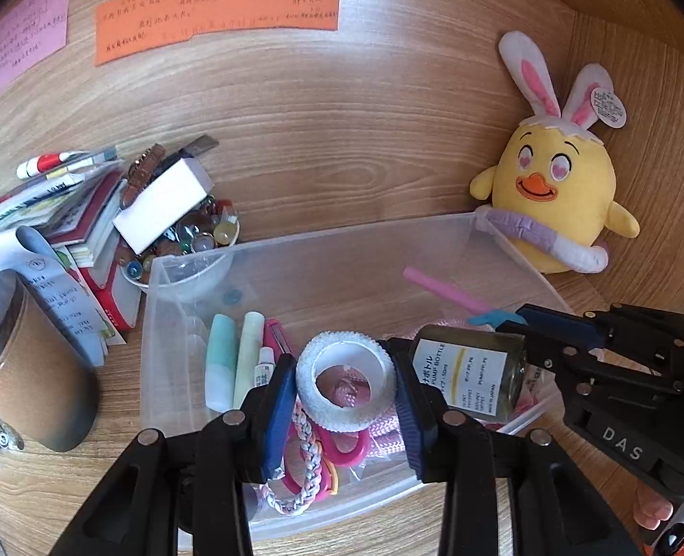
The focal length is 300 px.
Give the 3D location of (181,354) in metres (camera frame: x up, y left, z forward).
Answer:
(-0.050, 0.108, 0.173)

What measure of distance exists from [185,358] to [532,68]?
42.5cm

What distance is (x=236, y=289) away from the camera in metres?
0.206

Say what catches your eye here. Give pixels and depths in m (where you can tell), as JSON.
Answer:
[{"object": "white tape roll", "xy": [346, 381], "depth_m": 0.133}, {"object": "yellow chick plush", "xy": [548, 184], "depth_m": 0.230}, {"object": "pink pen", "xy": [442, 290]}, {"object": "white box", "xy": [163, 203], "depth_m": 0.176}, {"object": "green pump bottle", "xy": [471, 371], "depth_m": 0.110}, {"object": "clear plastic bin", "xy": [298, 246]}]

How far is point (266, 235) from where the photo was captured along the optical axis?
30.7cm

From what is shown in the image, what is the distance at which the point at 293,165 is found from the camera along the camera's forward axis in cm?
26.8

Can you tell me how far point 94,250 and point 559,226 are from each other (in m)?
0.389

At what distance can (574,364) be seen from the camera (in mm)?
92

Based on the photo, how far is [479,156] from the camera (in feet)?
1.058

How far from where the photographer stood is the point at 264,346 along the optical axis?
0.644 feet

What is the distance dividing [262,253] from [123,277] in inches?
5.07

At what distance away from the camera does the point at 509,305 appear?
0.216 m

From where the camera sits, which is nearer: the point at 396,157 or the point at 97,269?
the point at 97,269

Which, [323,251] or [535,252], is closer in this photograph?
[323,251]

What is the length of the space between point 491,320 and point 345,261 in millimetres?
112

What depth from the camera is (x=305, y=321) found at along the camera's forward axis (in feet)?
0.762

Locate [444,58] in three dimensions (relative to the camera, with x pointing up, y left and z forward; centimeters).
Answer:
(22.3, -10.2, 22.4)

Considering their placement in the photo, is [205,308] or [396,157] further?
[396,157]
